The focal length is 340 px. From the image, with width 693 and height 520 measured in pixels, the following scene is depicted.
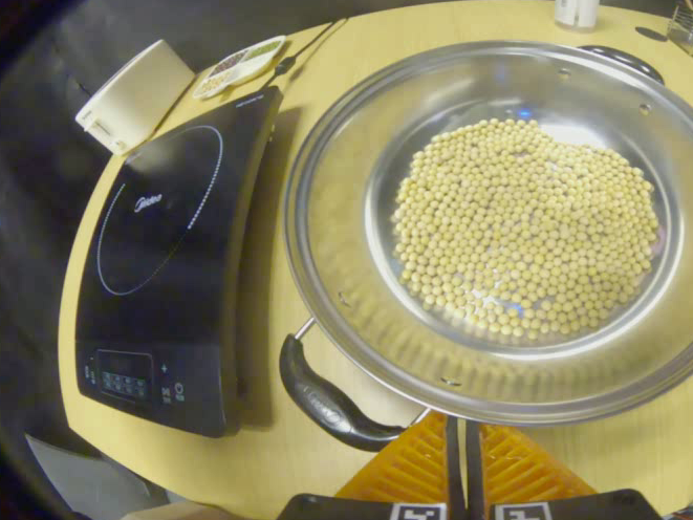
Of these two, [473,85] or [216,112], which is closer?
[473,85]

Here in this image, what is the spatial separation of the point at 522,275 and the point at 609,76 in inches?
6.98

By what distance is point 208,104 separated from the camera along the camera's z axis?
1.522 ft

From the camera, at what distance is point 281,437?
0.722 ft

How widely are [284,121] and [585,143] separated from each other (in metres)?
0.314

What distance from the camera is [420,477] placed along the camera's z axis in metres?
0.085

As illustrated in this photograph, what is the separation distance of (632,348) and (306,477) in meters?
0.241

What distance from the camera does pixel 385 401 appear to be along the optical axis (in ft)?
0.668

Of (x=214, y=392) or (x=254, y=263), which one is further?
(x=254, y=263)

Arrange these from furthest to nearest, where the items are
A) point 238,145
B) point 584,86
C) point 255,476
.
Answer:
point 238,145 → point 255,476 → point 584,86

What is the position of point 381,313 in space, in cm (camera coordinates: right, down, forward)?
(1.8, 3.3, 17.8)

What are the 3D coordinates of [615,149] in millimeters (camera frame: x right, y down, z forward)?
(182, -96, 169)

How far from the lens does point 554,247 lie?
0.571ft

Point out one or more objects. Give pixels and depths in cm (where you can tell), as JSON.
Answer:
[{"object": "beans", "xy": [525, 229], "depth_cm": 18.5}, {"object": "cooktop", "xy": [166, 267]}]

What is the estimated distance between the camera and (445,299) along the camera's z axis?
19.1 centimetres

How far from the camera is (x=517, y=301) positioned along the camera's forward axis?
0.572ft

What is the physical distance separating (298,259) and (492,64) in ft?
0.661

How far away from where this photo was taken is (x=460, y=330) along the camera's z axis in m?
0.179
